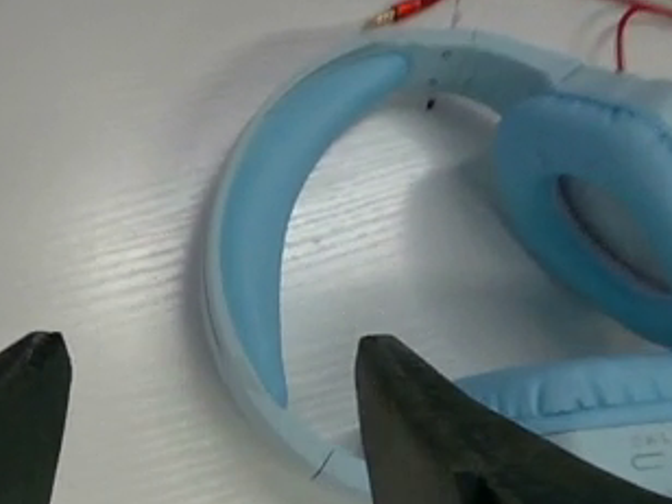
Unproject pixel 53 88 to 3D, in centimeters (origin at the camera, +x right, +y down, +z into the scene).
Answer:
(-11.0, -6.4, 32.2)

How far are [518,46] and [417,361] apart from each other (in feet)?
0.749

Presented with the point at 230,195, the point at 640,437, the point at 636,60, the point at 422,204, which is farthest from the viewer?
the point at 636,60

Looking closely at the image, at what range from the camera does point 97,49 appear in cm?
33.0

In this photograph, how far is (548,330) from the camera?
1.188 feet

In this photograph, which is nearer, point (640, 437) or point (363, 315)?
point (640, 437)

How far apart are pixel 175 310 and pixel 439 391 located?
0.218 meters

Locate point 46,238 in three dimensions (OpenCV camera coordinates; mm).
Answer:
(-108, -5, 310)

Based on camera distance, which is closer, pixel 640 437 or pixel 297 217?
pixel 640 437

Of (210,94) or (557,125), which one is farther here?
(210,94)

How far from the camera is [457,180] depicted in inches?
14.33

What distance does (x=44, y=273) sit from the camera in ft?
1.008

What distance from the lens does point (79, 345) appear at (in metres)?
0.306

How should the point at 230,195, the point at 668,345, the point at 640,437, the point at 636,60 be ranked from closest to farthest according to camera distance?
the point at 640,437 < the point at 230,195 < the point at 668,345 < the point at 636,60

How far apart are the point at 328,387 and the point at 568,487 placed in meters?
0.251

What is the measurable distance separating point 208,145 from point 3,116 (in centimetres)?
7.9

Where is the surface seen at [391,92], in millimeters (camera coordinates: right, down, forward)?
(21, -62, 337)

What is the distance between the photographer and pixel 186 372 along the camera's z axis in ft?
1.035

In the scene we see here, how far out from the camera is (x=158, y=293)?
12.53 inches

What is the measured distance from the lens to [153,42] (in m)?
0.337

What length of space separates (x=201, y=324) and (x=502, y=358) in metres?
0.123

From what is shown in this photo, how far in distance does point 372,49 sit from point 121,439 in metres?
0.172

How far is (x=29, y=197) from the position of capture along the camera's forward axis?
1.020ft
